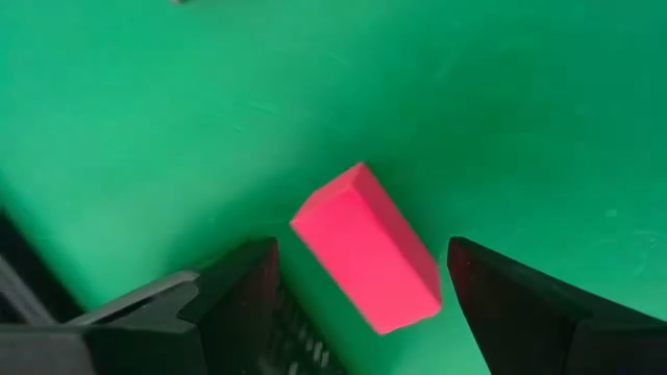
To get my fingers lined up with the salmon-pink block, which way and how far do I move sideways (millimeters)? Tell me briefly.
About 5 millimeters left.
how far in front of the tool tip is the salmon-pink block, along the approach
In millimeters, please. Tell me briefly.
Approx. 15 millimeters.
